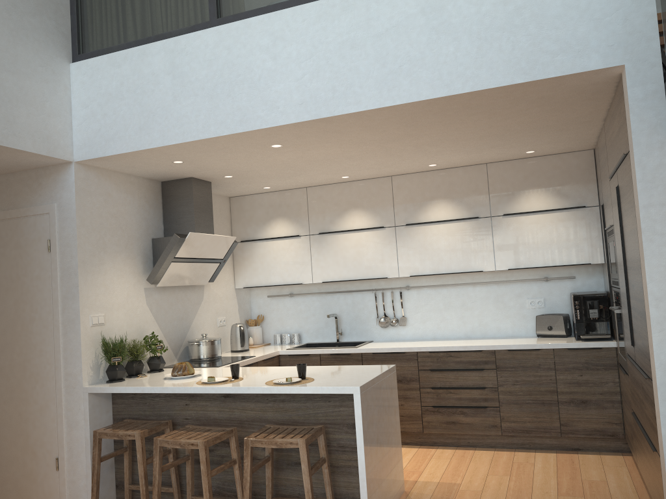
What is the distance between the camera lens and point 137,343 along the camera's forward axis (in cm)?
446

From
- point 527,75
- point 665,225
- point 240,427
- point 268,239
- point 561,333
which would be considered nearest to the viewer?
point 665,225

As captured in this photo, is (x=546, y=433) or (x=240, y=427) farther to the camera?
(x=546, y=433)

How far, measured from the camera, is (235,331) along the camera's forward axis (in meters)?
5.48

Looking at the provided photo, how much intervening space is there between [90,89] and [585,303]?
4.04 metres

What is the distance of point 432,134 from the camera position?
3.93m

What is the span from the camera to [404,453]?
4750 mm

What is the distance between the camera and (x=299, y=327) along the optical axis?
5.97 m

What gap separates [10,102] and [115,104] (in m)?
0.63

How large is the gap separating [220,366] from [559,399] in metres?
2.67

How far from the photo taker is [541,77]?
2937 mm

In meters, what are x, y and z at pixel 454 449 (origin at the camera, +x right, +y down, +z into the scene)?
(1.01, 1.66, 4.78)

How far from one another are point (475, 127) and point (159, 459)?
2.86m

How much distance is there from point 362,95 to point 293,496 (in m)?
2.46

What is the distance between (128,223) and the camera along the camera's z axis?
4.48 meters

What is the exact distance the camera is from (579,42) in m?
2.88

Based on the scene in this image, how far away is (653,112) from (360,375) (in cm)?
215

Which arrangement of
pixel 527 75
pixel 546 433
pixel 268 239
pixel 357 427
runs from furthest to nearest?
pixel 268 239, pixel 546 433, pixel 357 427, pixel 527 75

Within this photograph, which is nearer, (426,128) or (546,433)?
(426,128)

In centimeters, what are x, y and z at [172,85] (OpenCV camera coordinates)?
(-104, -106, 374)

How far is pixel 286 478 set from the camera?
11.8ft

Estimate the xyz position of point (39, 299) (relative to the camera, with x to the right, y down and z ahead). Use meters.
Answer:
(-2.07, 0.35, 4.07)

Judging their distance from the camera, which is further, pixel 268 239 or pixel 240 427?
pixel 268 239
